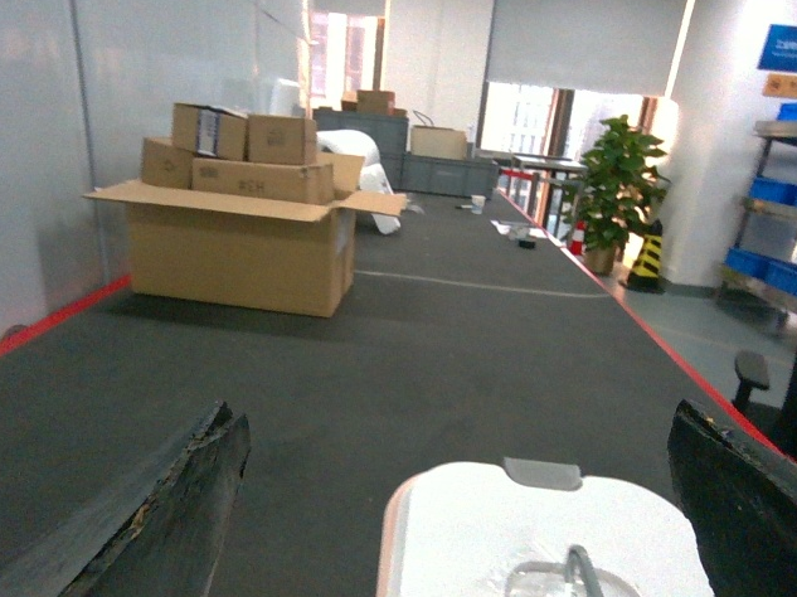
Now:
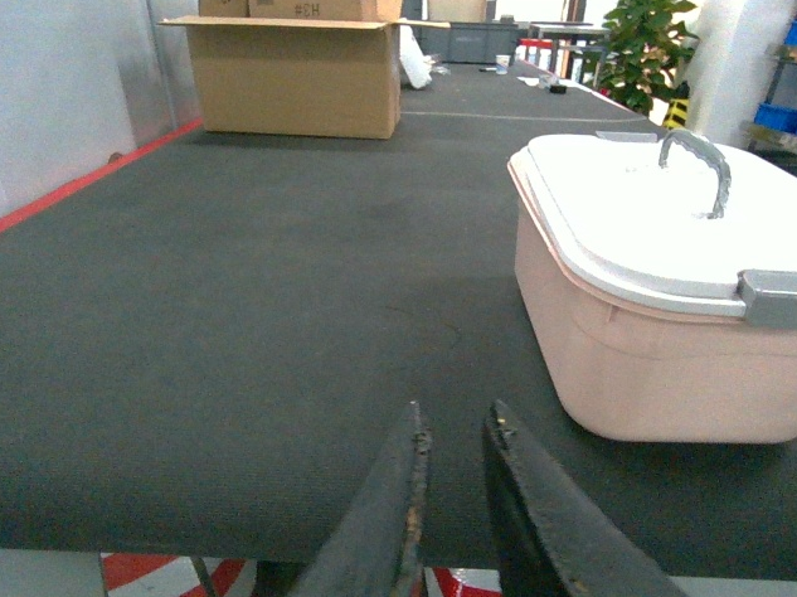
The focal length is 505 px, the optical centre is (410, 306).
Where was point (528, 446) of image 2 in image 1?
on the gripper
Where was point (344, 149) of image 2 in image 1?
[274, 332]
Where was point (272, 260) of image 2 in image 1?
hidden
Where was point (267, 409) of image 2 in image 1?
out of view
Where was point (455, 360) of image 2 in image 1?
out of view
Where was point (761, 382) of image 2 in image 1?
out of view
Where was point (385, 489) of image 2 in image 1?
on the gripper
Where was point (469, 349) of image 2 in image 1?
out of view
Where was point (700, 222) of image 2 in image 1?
out of view
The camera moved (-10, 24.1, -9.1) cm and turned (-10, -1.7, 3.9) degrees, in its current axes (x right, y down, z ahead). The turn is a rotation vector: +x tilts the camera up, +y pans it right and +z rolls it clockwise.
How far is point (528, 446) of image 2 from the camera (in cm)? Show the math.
Same point in image 1: it moves with the camera, so can't triangulate
Depth by eye ≈ 8.3 cm
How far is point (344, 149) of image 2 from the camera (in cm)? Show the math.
Same point in image 1: (274, 332)
Lens distortion: small
Corrected for the turn = (274, 332) rotated by (10, 1.7, -3.9) degrees = (288, 252)
Shift in y = 252 - 149 = 103 px
Pixels from centre = 252 - 306 = -54 px
Depth = (focal length × move down - pixels from centre × move ahead) / shift = (505 × 24.1 - (-54) × (-9.1)) / 103 = (12170.5 - 491.4) / 103 = 11679.1 / 103 = 113.4 cm
